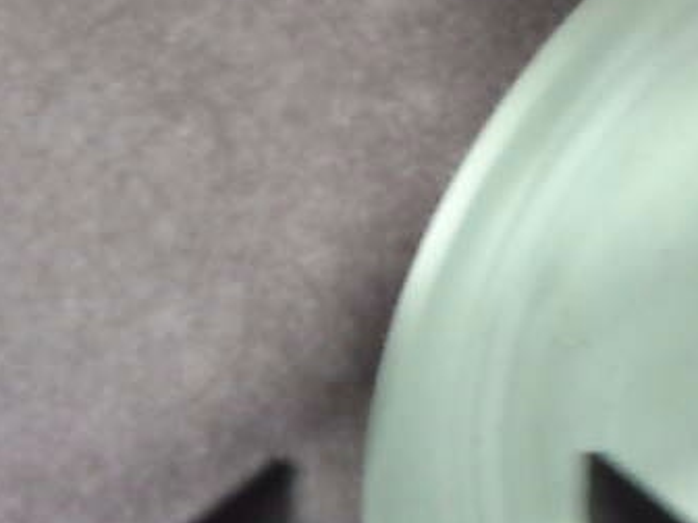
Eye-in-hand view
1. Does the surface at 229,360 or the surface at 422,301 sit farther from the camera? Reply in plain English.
As for the surface at 229,360 and the surface at 422,301, the farther away is the surface at 229,360.
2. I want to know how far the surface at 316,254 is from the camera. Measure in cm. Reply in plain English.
In camera coordinates, the surface at 316,254 has a depth of 14.0 cm.
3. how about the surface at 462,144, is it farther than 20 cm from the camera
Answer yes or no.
No
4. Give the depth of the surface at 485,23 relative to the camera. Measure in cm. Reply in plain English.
As far as I can tell, the surface at 485,23 is 13.0 cm from the camera.
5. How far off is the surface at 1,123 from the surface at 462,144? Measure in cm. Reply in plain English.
A straight line from the surface at 462,144 to the surface at 1,123 would be 6.3 cm long.
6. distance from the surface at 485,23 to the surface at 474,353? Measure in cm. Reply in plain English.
The distance separating the surface at 485,23 and the surface at 474,353 is roughly 4.7 cm.
